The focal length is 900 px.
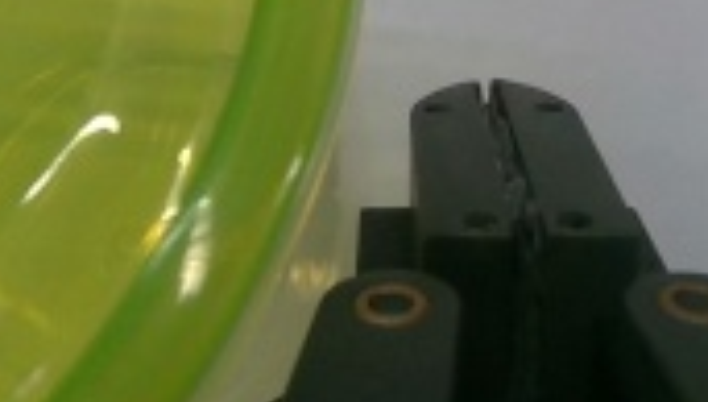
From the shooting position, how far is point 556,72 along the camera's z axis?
5.63 inches

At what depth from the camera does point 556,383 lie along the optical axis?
0.078 metres

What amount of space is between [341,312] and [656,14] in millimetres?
90

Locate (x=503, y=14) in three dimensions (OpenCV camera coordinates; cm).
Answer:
(2.4, -3.0, 14.4)

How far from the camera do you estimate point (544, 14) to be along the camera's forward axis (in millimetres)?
142

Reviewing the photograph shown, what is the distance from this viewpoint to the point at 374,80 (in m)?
0.150

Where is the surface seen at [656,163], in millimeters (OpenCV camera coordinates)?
(46, -6, 135)

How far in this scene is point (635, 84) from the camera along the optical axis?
0.451 ft

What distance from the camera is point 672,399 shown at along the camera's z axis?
2.42 inches

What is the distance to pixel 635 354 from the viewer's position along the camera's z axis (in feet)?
0.223

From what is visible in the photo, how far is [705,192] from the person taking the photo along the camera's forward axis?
0.435 ft

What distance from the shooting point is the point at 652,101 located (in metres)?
0.137

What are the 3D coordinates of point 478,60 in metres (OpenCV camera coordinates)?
(0.021, -0.023, 0.147)
